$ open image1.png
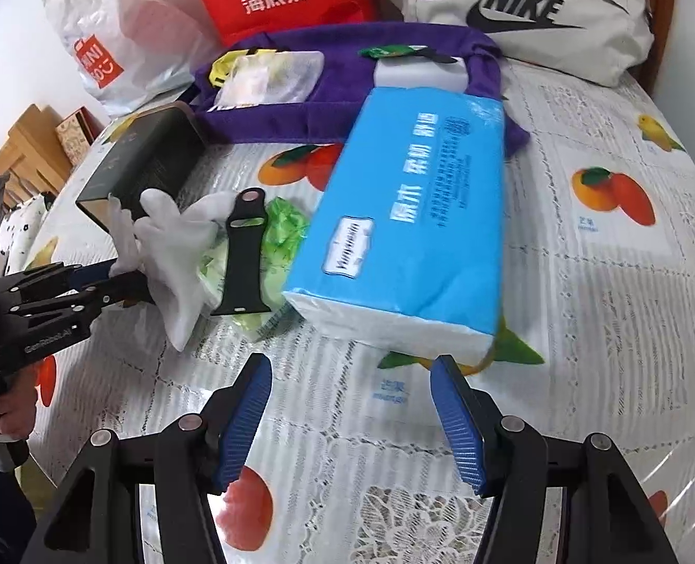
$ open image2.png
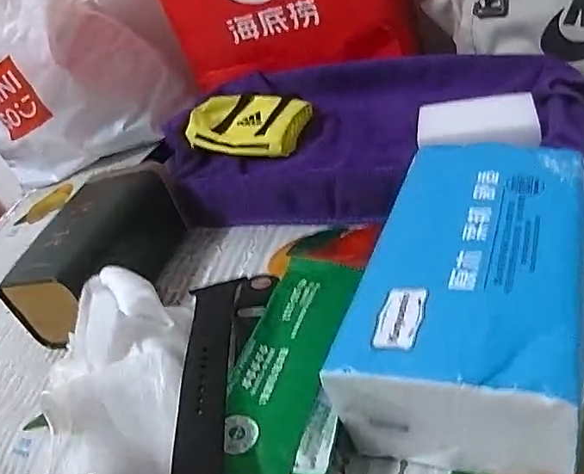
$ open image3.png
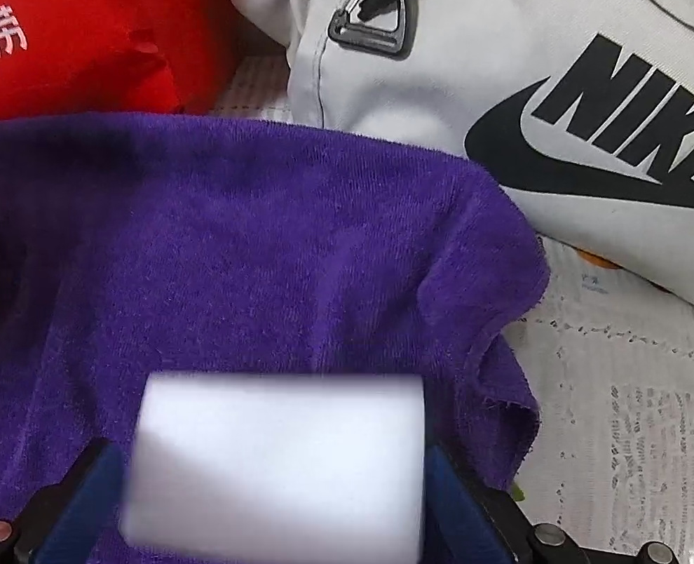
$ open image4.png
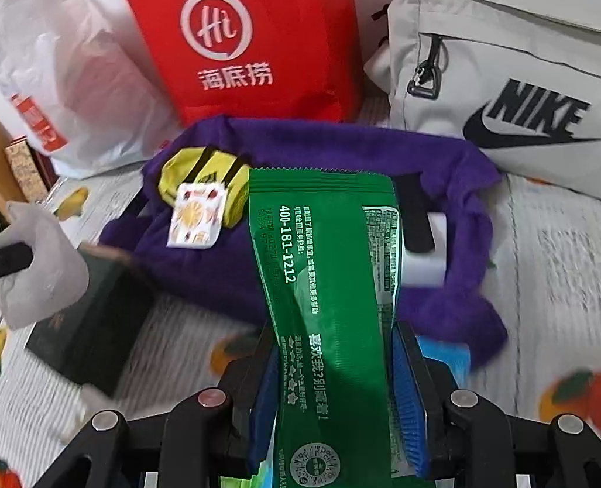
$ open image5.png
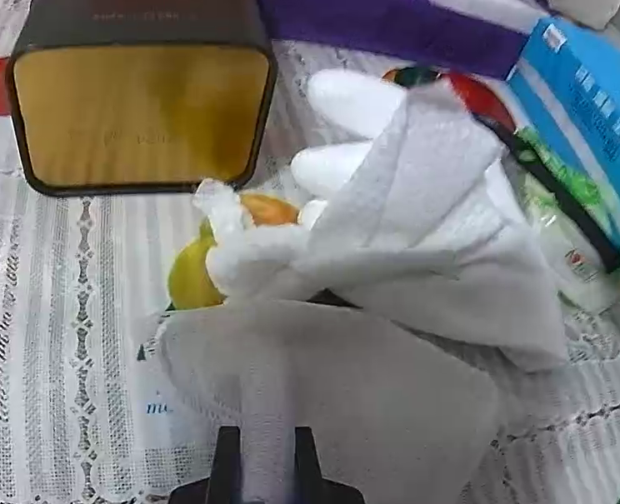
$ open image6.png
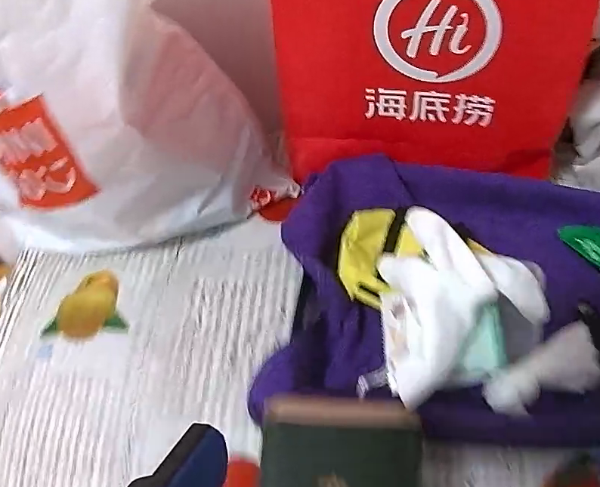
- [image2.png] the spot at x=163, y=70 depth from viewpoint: 0.57 m
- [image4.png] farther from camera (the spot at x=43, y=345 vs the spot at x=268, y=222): the spot at x=43, y=345
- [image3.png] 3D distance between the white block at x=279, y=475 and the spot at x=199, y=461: 0.02 m
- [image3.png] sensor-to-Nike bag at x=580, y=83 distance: 0.13 m
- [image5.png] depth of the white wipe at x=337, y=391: 0.13 m
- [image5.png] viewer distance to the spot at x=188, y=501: 0.08 m
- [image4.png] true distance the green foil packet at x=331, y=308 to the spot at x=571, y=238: 0.28 m
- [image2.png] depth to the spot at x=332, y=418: 0.19 m
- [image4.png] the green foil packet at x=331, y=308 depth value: 0.10 m
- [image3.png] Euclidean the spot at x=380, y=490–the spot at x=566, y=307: 0.13 m
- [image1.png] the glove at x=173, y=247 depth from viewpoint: 0.17 m
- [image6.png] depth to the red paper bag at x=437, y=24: 0.28 m
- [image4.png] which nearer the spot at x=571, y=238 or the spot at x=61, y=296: the spot at x=61, y=296
